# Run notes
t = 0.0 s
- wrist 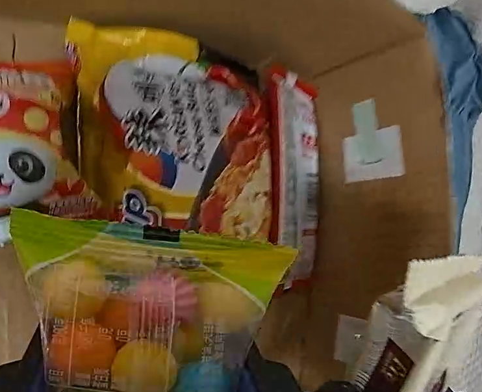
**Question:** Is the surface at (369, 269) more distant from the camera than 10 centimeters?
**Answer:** Yes

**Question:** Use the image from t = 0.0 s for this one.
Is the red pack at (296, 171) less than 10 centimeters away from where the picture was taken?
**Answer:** No

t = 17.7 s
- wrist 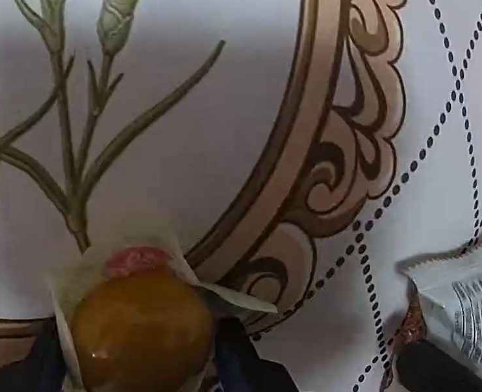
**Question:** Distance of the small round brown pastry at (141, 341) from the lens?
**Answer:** Approximately 8.7 centimeters

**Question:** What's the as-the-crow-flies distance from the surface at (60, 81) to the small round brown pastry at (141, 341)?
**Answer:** Approximately 6.6 centimeters

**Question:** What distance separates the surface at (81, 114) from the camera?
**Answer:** Approximately 9.2 centimeters

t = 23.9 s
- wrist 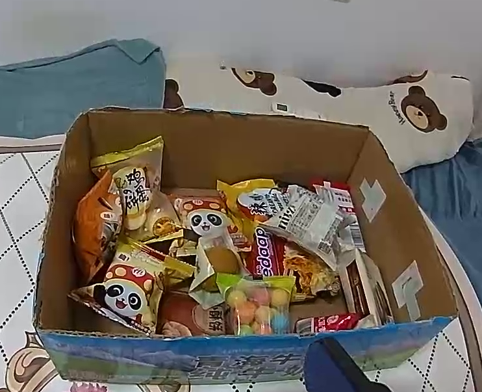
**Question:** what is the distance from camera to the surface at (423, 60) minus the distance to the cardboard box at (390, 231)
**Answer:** Approximately 76.1 centimeters

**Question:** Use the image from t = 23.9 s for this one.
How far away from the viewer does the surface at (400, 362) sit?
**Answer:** Approximately 33.6 centimeters

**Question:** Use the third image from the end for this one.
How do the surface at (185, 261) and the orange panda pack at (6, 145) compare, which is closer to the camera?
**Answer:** The surface at (185, 261)

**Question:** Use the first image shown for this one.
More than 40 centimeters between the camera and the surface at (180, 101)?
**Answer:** No

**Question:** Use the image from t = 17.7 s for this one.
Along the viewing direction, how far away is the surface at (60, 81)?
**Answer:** Approximately 8.8 centimeters

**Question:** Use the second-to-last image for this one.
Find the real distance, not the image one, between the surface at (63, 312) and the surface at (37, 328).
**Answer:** Approximately 1.4 centimeters

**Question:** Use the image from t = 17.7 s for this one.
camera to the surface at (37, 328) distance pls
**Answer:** Approximately 9.4 centimeters

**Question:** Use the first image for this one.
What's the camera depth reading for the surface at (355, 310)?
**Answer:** Approximately 22.0 centimeters

